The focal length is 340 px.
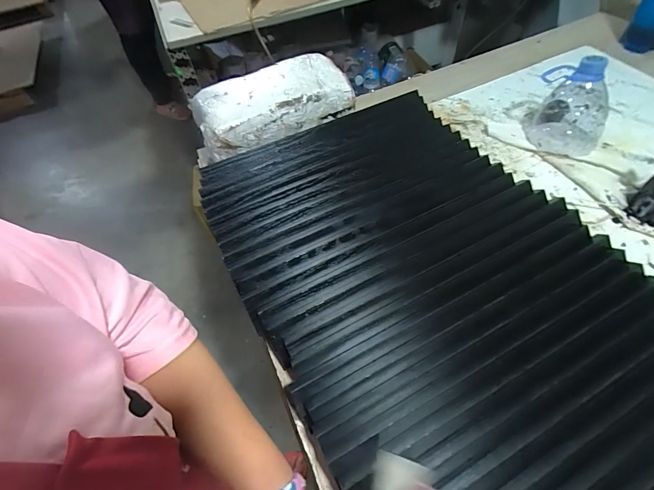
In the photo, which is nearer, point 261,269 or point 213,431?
point 213,431

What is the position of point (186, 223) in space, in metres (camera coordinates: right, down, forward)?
(-0.742, -0.117, 1.795)

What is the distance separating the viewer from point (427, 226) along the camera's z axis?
0.430 m

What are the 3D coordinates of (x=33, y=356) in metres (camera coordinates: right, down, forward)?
(-0.143, 0.054, 0.169)

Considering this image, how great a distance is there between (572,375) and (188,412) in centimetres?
34.7

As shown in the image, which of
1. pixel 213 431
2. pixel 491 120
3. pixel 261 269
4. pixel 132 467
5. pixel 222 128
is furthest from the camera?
pixel 491 120

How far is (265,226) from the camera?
0.450 meters

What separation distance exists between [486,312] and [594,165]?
340 millimetres

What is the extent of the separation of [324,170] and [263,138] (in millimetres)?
117

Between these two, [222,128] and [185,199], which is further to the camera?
[185,199]

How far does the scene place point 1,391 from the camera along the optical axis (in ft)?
0.496

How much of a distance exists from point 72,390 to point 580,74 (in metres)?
0.641

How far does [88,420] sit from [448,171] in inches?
18.43

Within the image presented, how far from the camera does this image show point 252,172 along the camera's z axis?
1.662ft

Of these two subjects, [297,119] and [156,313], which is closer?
[156,313]

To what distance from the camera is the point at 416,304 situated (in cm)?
37.6

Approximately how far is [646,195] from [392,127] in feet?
1.164

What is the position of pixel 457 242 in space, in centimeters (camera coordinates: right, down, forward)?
(15.7, -0.4, 41.5)

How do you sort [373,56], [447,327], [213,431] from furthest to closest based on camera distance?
[373,56], [447,327], [213,431]

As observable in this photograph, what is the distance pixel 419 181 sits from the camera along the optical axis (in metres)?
0.482

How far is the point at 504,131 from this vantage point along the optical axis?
0.578m

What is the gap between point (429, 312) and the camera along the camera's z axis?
0.369 metres

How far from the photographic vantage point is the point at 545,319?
0.360m
